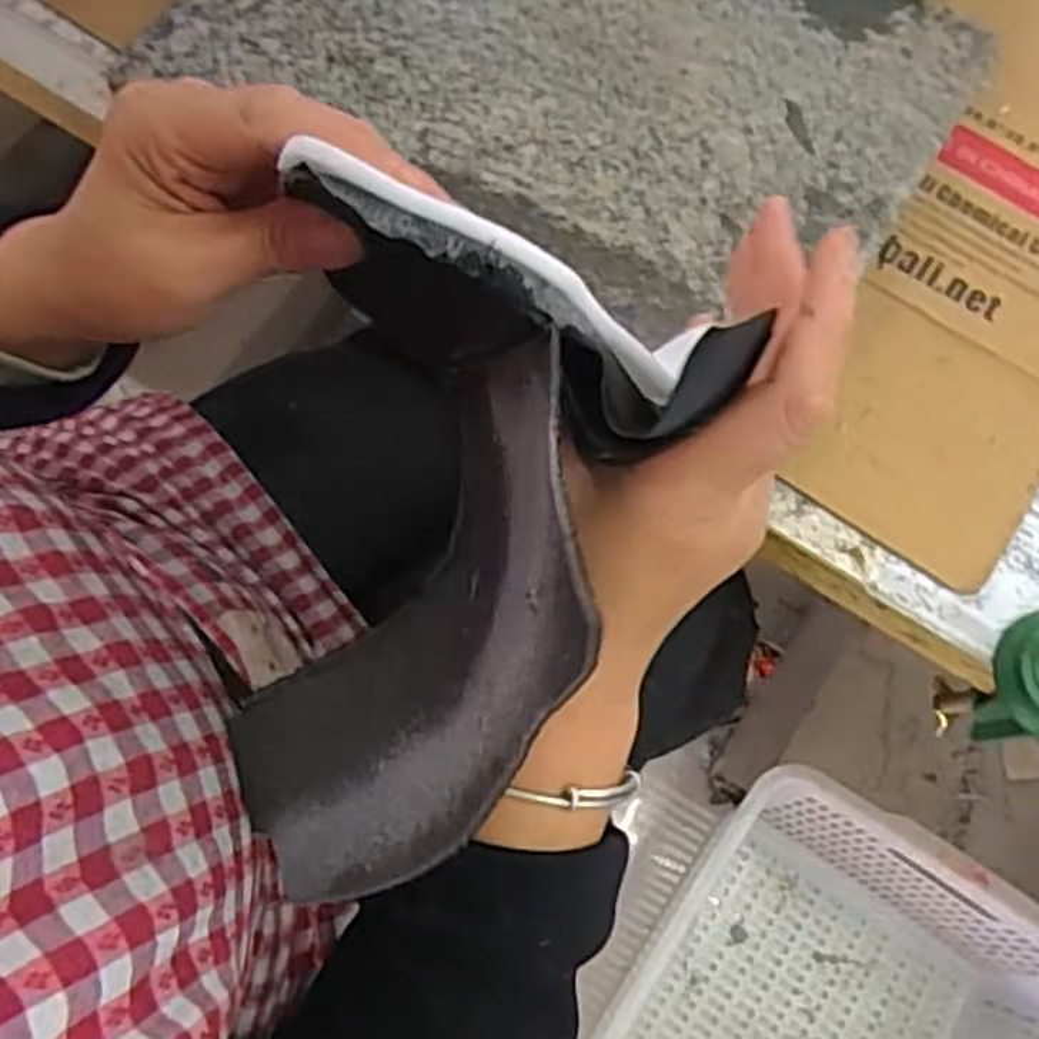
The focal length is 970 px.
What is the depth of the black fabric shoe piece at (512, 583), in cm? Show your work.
Edge pixels: (537, 250), (291, 901)
Real size: about 19.3 cm
Size in pixels = sqrt((537 - 291)^2 + (901 - 250)^2) = 696 px
Distance = focal length * real size / size in pixels = 970 * 19.3 / 696 = 26.9 cm
